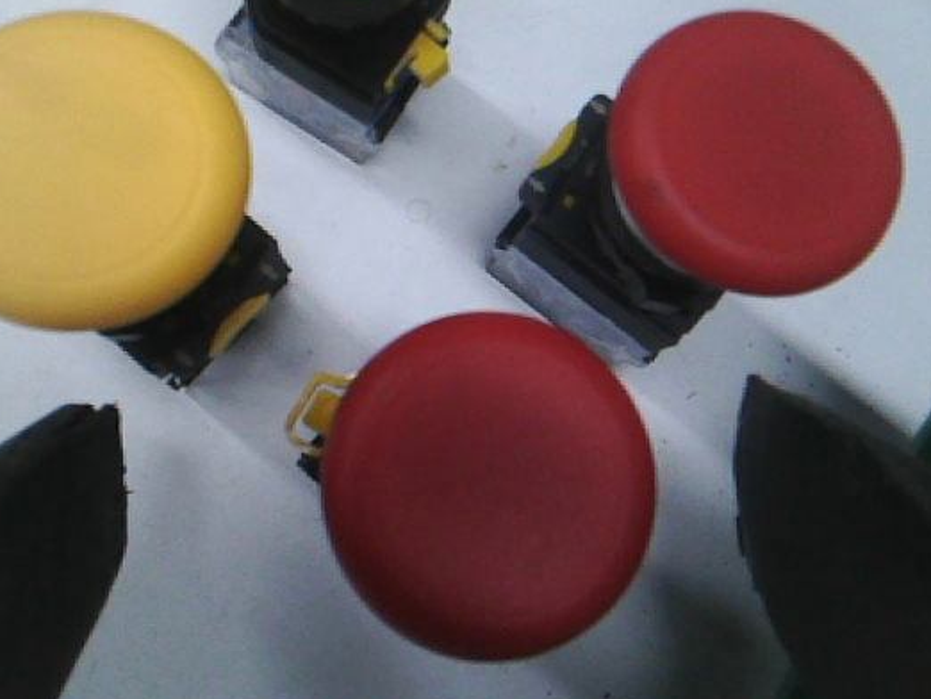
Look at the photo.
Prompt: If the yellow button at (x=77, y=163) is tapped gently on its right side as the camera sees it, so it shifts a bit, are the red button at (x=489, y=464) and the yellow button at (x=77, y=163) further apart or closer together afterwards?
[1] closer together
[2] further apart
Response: 2

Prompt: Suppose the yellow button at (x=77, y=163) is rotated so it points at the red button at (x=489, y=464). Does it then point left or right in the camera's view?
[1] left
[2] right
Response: 2

